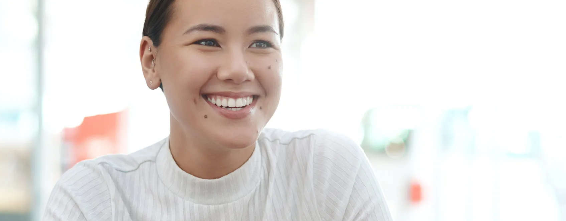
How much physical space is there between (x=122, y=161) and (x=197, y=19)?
0.32 metres

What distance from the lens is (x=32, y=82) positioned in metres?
5.08

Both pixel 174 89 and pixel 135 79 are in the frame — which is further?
pixel 135 79

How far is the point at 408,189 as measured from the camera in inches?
254

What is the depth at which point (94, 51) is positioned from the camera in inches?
230

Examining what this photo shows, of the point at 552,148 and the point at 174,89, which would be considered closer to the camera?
the point at 174,89

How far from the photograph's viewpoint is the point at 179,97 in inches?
57.2

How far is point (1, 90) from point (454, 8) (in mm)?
3311

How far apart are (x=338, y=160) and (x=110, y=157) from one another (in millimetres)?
416

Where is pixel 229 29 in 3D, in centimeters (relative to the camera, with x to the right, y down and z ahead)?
(-9, -13, 142)

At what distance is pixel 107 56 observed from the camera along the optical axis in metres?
5.93

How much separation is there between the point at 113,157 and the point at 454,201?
17.0 ft

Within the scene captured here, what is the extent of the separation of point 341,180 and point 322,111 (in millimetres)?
4647

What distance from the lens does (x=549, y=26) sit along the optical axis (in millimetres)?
6831

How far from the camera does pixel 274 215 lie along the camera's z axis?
59.1 inches

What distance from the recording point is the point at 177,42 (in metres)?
1.45

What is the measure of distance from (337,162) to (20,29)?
396cm

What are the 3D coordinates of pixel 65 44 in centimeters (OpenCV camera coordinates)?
(-143, -44, 565)

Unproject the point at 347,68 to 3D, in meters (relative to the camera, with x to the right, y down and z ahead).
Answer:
(0.46, -0.30, 6.28)

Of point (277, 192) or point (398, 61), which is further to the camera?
point (398, 61)

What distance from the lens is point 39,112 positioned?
5.07 m
